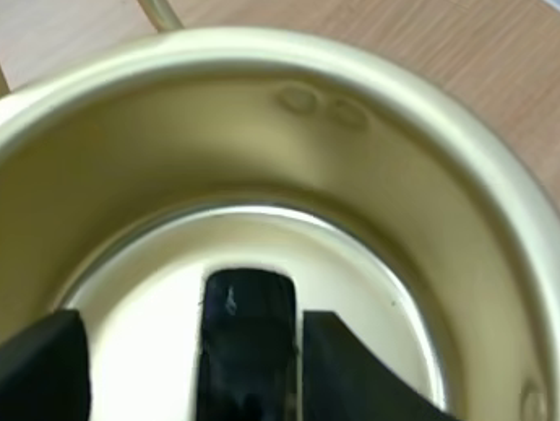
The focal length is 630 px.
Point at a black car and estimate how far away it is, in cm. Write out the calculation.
Pixel: (245, 403)
Opposite edges: (196, 399), (296, 406)
Size in pixels = √((296 − 196)² + (406 − 399)²) = 100 px
Actual size ≈ 1.8 cm
Distance = focal length × actual size / size in pixels = 630 × 1.8 / 100 = 11.3 cm
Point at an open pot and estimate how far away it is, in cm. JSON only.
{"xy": [456, 190], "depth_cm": 13.4}
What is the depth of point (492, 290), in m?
0.13
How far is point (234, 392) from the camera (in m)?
0.11
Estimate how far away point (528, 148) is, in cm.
21.8
